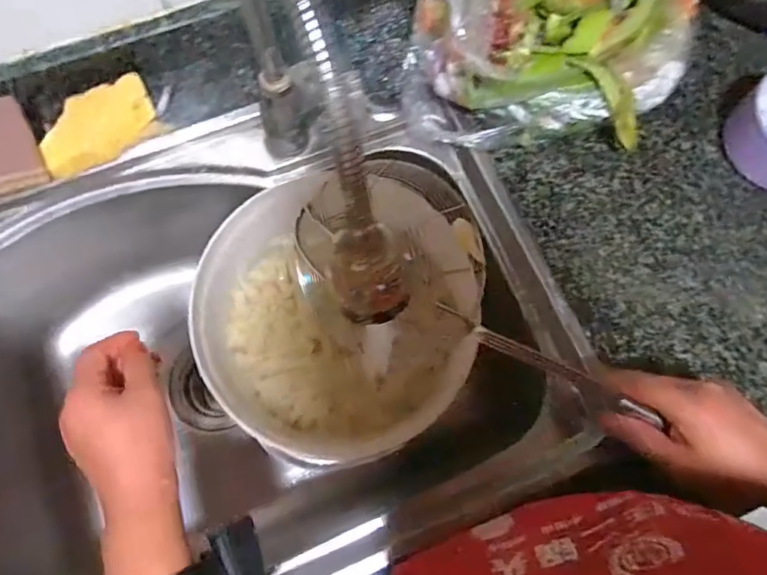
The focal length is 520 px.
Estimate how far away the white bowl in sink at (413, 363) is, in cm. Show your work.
Opposite edges: (188, 320), (480, 320)
True size ≈ 27.0 cm
Size in the image = 480 - 188 = 292 px
Distance from the camera = focal length × true size / size in the image = 520 × 27.0 / 292 = 48.1 cm
